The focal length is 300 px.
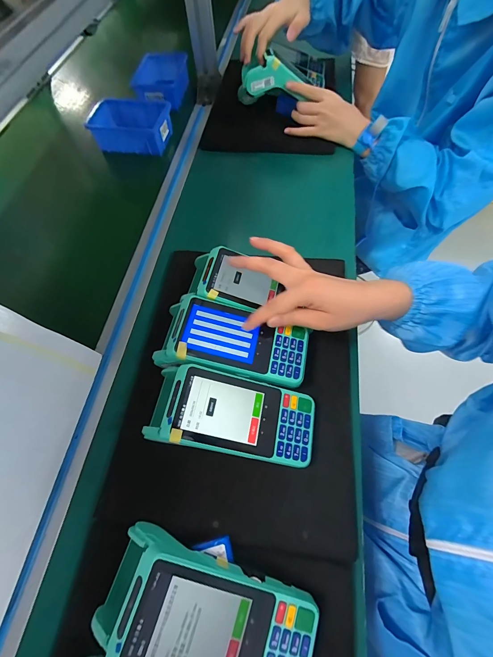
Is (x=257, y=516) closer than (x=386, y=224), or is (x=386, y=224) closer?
(x=257, y=516)

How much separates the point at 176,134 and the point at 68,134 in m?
0.375

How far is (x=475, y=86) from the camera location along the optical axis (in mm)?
457

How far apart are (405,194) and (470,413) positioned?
40.2cm

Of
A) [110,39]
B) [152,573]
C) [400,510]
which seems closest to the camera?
[152,573]

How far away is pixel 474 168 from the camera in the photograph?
18.46 inches

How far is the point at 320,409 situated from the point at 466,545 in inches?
6.41

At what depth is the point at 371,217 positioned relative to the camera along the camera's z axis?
687mm

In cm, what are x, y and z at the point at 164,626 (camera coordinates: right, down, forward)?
(-6.0, 21.8, 21.7)

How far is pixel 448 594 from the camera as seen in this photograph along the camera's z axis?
0.209 metres

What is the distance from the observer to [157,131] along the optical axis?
0.537 m

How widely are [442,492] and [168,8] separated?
1495 millimetres

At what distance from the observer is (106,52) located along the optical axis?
104.3 centimetres

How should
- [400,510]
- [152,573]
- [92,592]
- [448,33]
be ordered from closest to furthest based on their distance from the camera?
[152,573], [92,592], [400,510], [448,33]

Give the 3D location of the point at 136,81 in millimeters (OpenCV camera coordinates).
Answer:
(-241, -545, 655)

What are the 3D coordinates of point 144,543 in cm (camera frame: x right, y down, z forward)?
(-8.4, 17.6, 24.4)

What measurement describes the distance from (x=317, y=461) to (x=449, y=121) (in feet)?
1.962

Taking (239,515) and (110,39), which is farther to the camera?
(110,39)

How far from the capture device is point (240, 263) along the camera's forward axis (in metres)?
0.325

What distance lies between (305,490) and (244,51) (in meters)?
0.669

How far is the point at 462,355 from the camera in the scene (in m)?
0.376

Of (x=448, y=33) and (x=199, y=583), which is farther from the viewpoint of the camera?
(x=448, y=33)

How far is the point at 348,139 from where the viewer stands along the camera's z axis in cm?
53.9
